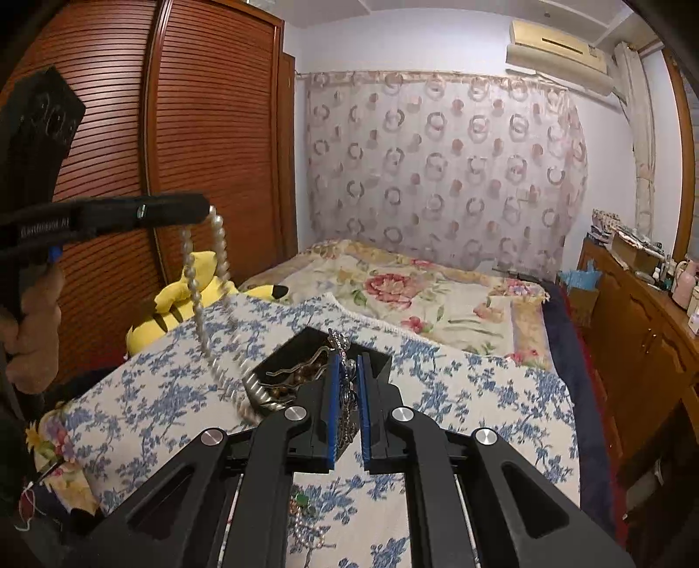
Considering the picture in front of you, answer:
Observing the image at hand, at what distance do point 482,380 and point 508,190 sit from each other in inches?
73.00

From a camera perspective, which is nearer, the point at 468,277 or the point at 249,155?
the point at 249,155

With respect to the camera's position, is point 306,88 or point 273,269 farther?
point 306,88

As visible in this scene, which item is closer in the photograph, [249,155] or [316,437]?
[316,437]

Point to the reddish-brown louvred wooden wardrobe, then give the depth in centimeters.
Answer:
[209, 130], 82.6 centimeters

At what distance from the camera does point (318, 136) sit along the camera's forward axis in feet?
6.613

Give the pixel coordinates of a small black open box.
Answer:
[353, 352]

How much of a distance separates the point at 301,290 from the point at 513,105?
77.11 inches

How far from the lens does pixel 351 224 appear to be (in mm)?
2279

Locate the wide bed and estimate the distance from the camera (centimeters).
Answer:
(459, 393), 32.5 centimeters

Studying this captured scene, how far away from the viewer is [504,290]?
1.165m

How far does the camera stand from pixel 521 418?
0.890 ft

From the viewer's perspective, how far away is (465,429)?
272mm

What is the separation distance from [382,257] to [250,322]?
1.104 m

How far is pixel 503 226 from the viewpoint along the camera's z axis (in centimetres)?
175.8

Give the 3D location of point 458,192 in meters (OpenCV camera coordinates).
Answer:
(0.830, -0.770, 1.812)

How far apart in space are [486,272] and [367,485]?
2105mm

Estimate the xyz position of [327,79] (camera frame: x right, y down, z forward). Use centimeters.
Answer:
(-17.6, -182.6, 173.6)

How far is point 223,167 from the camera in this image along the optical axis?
0.958 m

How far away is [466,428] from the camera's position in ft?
0.897
